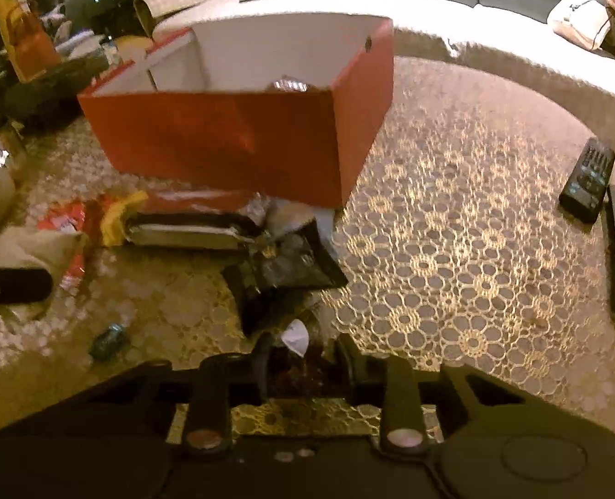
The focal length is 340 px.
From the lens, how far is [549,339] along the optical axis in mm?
187

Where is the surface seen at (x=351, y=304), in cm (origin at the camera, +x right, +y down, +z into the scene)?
(2.9, 3.6, 22.4)

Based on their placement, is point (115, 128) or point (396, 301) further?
point (115, 128)

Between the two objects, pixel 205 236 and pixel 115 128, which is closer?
pixel 205 236

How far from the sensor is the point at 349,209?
0.28 m

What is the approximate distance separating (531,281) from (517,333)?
48mm

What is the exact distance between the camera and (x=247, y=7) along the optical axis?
109.4 cm

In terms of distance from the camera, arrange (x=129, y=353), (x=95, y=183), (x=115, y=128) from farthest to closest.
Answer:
1. (x=95, y=183)
2. (x=115, y=128)
3. (x=129, y=353)

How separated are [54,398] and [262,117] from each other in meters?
0.26

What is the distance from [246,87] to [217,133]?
24.3 cm

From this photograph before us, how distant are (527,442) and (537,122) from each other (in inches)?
17.24

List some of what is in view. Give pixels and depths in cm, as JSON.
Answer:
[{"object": "small green candy", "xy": [107, 341], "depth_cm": 21.1}, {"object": "black packet", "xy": [286, 265], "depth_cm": 20.7}, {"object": "box", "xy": [231, 146], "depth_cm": 25.0}]

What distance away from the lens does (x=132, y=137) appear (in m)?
0.29

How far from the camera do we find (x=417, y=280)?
229 mm

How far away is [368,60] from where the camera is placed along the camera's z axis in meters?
0.25

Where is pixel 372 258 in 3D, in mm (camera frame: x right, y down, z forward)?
(47, 6, 245)

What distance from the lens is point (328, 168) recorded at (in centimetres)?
23.7

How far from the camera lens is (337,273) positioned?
20.2 cm
